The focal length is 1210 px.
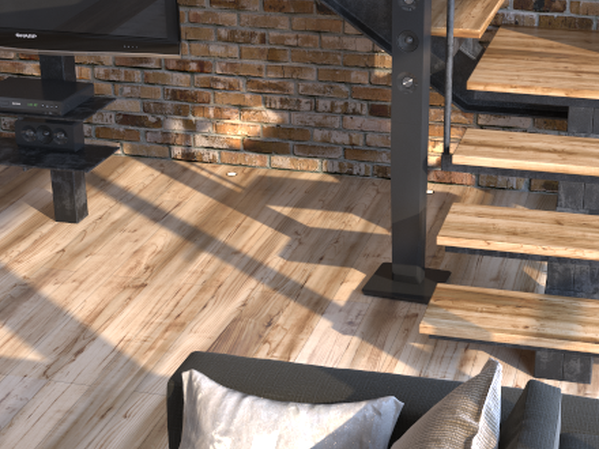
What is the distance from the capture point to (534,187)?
17.1ft

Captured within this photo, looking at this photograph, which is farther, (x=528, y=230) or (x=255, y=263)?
(x=255, y=263)

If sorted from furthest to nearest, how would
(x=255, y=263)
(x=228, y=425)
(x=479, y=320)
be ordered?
(x=255, y=263) → (x=479, y=320) → (x=228, y=425)

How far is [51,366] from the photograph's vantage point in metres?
3.89

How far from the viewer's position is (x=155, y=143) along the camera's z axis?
5.65m

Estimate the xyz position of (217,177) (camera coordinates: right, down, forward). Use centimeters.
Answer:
(-36, -21, 544)

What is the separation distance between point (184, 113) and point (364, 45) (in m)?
0.92

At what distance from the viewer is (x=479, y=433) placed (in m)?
2.21

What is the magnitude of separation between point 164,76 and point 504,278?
76.9 inches

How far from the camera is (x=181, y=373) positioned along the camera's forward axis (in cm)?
261

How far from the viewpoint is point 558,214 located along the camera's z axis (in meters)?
4.01

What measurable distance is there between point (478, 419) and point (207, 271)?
2.41 metres

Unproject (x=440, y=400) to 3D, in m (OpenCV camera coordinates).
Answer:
(0.30, 0.37, 2.52)

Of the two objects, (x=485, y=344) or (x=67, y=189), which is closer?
(x=485, y=344)

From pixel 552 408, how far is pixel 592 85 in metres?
2.08

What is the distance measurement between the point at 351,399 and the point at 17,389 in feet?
5.13

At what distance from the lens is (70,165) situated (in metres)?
4.59

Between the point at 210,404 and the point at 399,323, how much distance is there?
5.47 feet

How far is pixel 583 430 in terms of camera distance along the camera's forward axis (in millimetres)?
2406

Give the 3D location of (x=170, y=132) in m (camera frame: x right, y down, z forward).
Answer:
(-0.59, -0.42, 5.61)

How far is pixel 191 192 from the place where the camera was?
208 inches

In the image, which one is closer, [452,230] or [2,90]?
[452,230]

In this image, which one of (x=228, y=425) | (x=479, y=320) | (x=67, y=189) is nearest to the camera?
(x=228, y=425)
